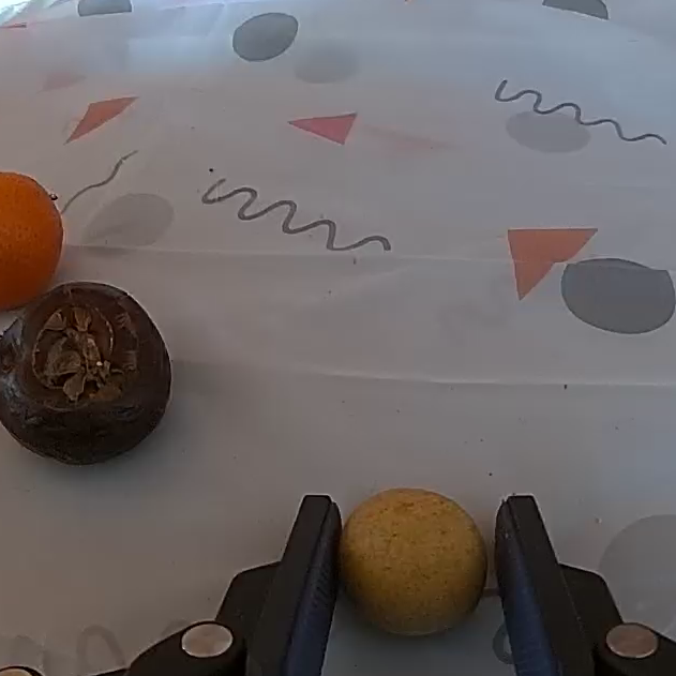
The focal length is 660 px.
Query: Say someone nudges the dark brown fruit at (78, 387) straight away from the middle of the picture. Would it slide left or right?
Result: left
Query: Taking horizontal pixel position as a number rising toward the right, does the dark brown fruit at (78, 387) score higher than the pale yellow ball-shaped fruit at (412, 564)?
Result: no
